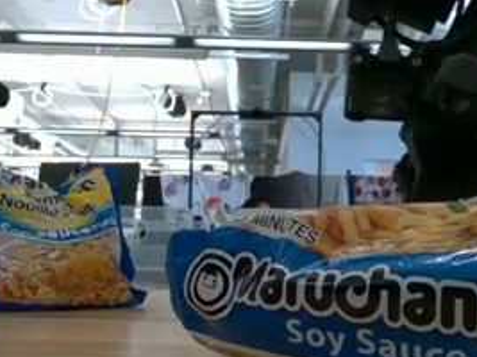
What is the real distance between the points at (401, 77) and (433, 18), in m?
0.07
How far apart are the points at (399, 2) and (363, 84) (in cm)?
6.6
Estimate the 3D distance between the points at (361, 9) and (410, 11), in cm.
3.5
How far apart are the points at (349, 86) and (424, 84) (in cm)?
4.7
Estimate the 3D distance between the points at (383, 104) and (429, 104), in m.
0.08
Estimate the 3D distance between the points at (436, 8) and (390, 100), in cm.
7.5
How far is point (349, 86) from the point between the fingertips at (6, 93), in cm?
24.3
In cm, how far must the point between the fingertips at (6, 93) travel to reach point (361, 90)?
25.1
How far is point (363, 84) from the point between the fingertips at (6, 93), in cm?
25.2
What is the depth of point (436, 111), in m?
0.36
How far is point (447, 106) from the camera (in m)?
0.36
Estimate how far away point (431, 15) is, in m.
0.38
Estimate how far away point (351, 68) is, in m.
0.37
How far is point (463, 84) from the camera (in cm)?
29.1
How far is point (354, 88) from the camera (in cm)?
37.1
